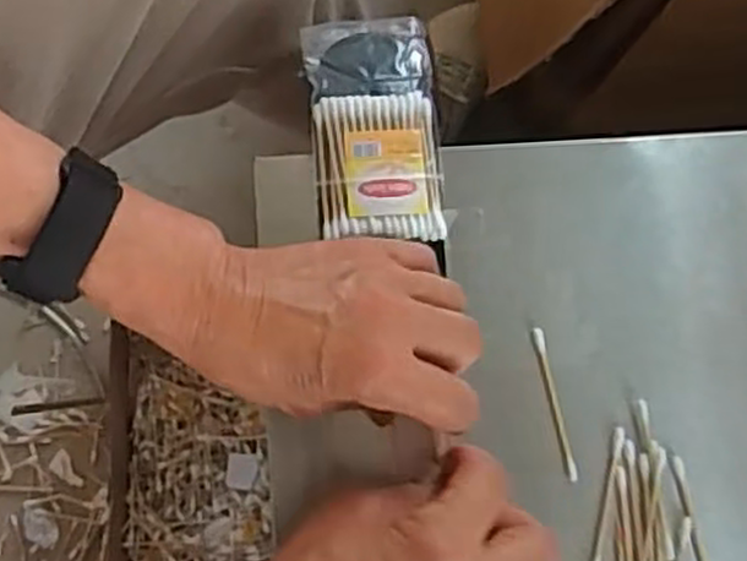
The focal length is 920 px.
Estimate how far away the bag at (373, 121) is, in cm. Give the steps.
Edge pixels: (366, 20), (386, 238)
Physical span ≈ 11.2 cm
Apparent span = √((386 - 366)² + (238 - 20)²) = 219 px
Distance = focal length × physical span / apparent span = 920 × 11.2 / 219 = 47.1 cm
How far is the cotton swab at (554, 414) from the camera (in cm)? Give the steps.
Edge pixels: (535, 325), (573, 483)
Physical span ≈ 7.8 cm
Apparent span = √((573 - 535)² + (483 - 325)²) = 163 px
Distance = focal length × physical span / apparent span = 920 × 7.8 / 163 = 44.0 cm
